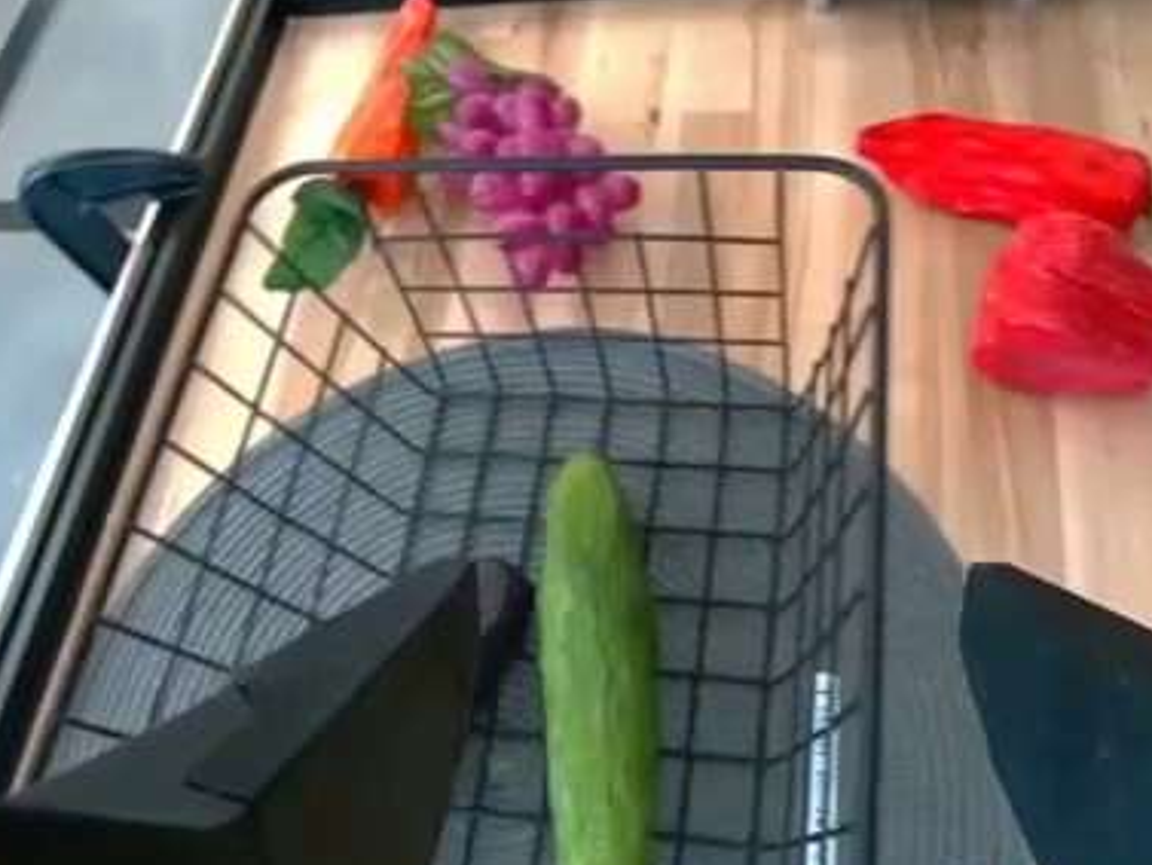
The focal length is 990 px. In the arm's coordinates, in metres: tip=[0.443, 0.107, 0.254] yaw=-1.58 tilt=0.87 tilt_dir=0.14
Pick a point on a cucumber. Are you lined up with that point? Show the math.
Cucumber: at (594, 591)
Going straight down, the gripper lands at: (822, 862)
Error right in the image ≈ -0.070 m
Error up in the image ≈ 0.085 m
Image right, in the arm's axes = (cos(yaw), sin(yaw)) = (cos(-1.58), sin(-1.58)) = (-0.009, -1.000)
Image up, in the arm's axes = (-sin(yaw), cos(yaw)) = (1.000, -0.009)
Move = error right · image right + error up · image up = -0.070 · (-0.009, -1.000) + 0.085 · (1.000, -0.009) = (0.086, 0.069) m
Target = tip + move = (0.443, 0.107) + (0.086, 0.069) = (0.529, 0.176) m
Distance to move = √(0.086² + 0.069²) = 0.110 m
Lined up (within 0.02 m)? 0.110 ≥ 0.02, so no
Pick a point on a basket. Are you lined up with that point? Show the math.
Basket: at (404, 353)
Going straight down, the gripper lands at: (822, 862)
Error right in the image ≈ -0.169 m
Error up in the image ≈ 0.218 m
Image right, in the arm's axes = (cos(yaw), sin(yaw)) = (cos(-1.58), sin(-1.58)) = (-0.009, -1.000)
Image up, in the arm's axes = (-sin(yaw), cos(yaw)) = (1.000, -0.009)
Move = error right · image right + error up · image up = -0.169 · (-0.009, -1.000) + 0.218 · (1.000, -0.009) = (0.220, 0.167) m
Target = tip + move = (0.443, 0.107) + (0.220, 0.167) = (0.663, 0.274) m
Distance to move = √(0.220² + 0.167²) = 0.276 m
Lined up (within 0.02 m)? 0.276 ≥ 0.02, so no
